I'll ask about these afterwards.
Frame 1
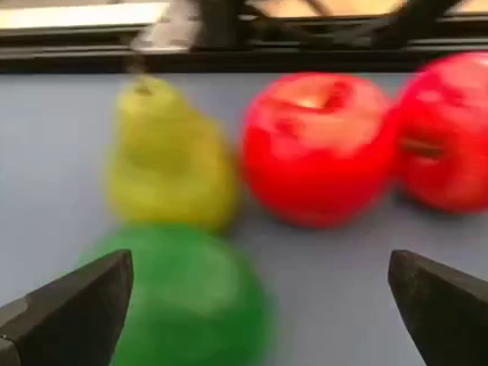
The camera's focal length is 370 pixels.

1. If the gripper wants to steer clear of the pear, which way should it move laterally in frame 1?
right
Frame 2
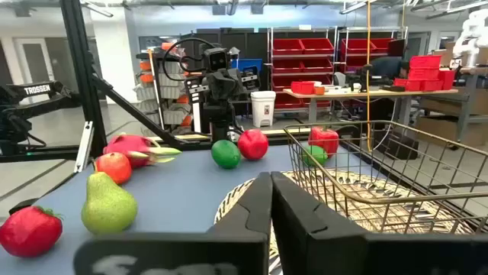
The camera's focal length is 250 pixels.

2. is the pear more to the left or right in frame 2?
left
